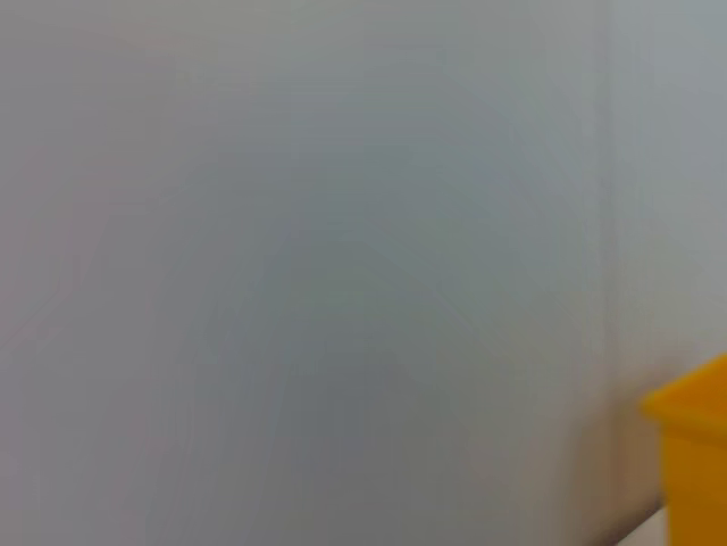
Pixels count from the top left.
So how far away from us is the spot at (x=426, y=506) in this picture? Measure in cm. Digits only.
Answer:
38.2
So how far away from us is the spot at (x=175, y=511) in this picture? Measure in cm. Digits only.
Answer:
29.1
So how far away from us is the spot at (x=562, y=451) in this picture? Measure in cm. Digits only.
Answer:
45.4
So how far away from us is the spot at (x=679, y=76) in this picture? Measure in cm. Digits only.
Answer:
48.1
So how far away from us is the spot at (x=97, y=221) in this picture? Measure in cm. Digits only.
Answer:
25.9
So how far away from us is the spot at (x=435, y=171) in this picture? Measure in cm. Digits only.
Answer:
35.7
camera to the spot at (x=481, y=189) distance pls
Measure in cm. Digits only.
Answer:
37.8
